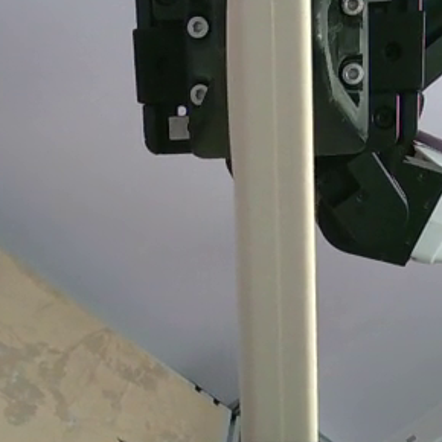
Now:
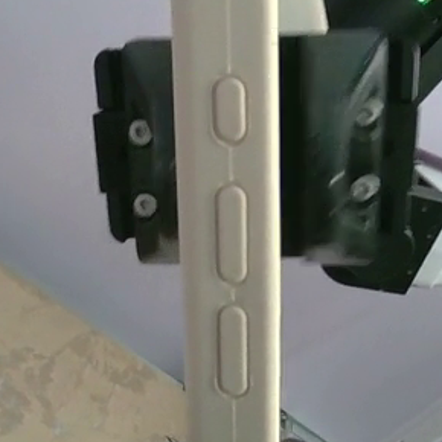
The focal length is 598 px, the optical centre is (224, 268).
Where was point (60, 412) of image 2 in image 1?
[73, 405]
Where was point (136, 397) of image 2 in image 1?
[148, 394]
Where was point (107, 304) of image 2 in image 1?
[121, 303]
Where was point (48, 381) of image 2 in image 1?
[61, 376]
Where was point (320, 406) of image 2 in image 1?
[332, 409]
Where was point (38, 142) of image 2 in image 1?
[56, 142]
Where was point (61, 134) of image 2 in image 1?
[79, 135]
